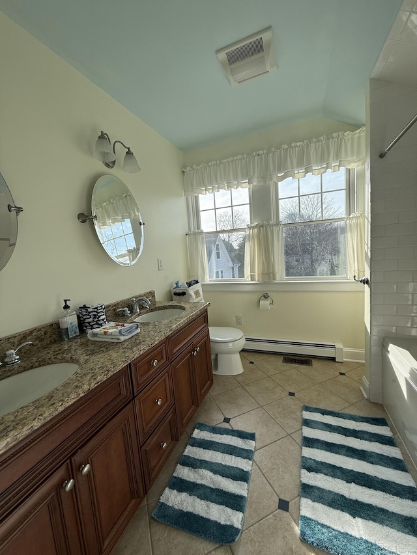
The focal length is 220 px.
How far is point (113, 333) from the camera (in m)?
1.189
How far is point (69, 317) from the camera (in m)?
1.266
